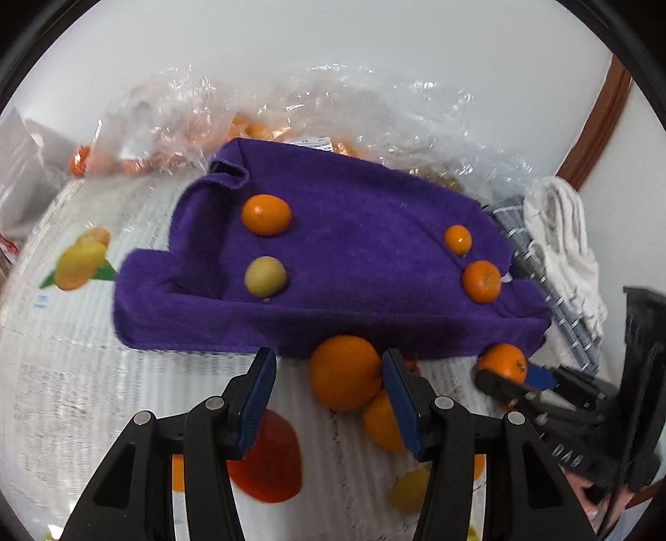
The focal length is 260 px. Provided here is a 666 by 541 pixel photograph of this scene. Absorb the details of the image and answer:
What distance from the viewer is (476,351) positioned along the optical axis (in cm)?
17.5

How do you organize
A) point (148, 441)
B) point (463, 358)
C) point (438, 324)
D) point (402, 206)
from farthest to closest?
point (402, 206) → point (463, 358) → point (438, 324) → point (148, 441)

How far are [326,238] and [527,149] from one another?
515 mm

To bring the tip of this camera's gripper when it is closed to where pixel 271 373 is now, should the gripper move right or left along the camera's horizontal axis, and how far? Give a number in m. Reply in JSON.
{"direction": "left", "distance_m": 0.025}

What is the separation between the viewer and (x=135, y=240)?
6.13 inches

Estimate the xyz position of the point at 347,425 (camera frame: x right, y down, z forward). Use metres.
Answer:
(0.010, 0.075, 0.128)

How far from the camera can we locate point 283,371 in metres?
0.137

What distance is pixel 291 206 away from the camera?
0.729 feet

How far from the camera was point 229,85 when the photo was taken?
0.223 meters

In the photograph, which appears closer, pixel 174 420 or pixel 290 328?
pixel 174 420

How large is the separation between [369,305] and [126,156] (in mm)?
277

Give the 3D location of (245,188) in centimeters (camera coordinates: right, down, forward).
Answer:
(-7.6, -9.1, 21.2)

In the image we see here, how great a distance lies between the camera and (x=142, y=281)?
0.331ft

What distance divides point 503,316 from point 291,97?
0.344 metres

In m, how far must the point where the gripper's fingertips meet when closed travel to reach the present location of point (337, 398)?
0.024

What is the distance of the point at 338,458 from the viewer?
0.115m

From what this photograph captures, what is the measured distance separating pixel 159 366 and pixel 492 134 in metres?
0.559

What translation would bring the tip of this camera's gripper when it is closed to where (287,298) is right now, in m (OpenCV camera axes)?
(-0.026, -0.029, 0.030)

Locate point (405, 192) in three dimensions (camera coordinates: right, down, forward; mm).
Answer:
(90, -115, 282)

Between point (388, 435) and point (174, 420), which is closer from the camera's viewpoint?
point (174, 420)

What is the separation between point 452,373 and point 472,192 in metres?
0.335

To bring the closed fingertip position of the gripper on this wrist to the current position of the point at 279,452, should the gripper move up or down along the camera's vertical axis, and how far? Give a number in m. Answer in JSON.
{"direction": "down", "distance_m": 0.048}

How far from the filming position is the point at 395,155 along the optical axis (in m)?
0.281

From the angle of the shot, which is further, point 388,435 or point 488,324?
point 488,324

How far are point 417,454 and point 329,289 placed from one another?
126mm

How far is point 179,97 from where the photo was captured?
0.584ft

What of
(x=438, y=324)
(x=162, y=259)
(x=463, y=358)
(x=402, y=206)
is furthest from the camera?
(x=402, y=206)
